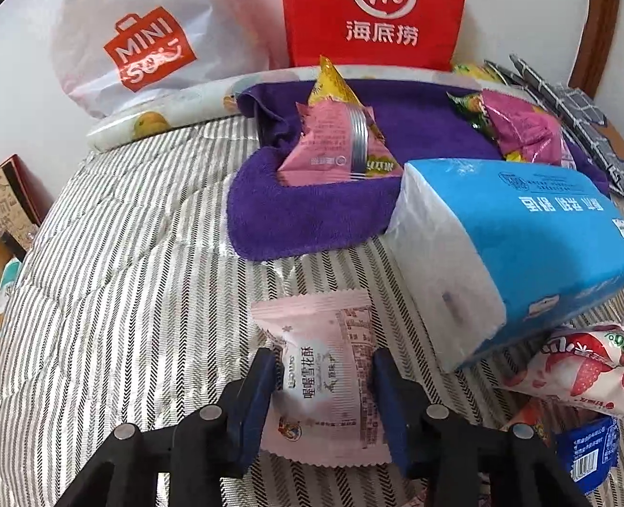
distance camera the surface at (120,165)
~0.252m
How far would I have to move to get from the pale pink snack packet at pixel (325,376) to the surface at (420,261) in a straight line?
~0.066m
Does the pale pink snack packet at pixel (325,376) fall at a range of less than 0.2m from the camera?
Yep
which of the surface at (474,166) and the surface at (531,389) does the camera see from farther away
The surface at (474,166)
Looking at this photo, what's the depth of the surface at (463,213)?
~0.098m
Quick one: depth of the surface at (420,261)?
~0.129m
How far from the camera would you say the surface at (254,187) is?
~0.146m
